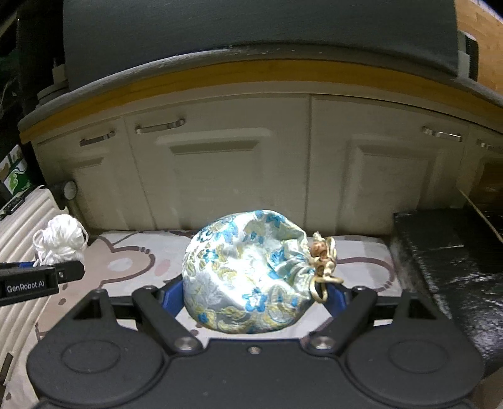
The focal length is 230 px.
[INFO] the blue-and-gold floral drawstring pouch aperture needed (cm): 8
